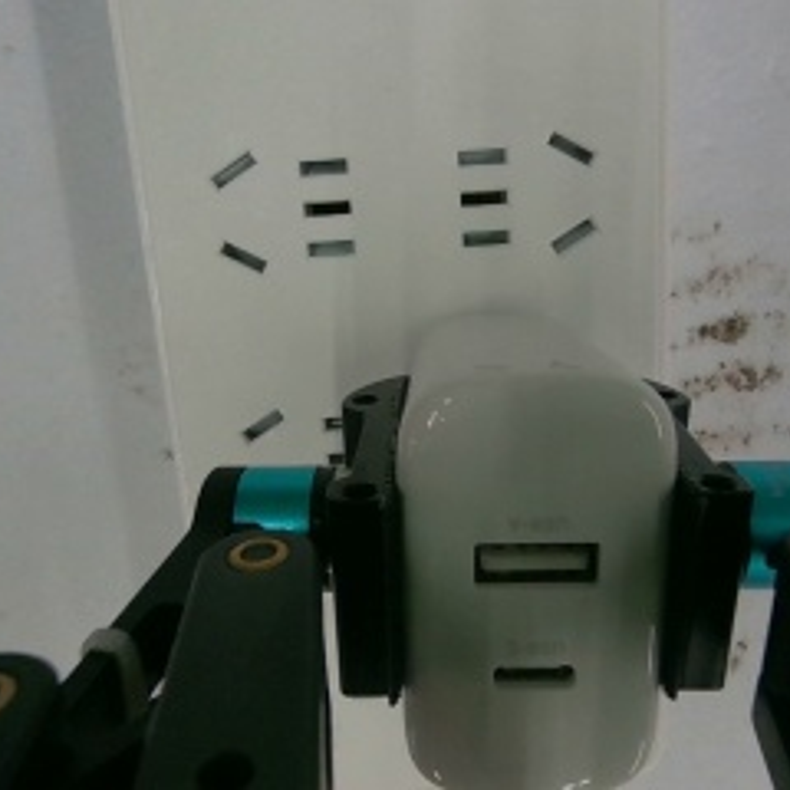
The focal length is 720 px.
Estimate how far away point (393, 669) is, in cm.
8.2
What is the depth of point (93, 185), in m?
0.14
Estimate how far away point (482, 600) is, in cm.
8.0
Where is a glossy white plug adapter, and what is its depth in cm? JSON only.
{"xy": [538, 439], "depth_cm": 7.6}
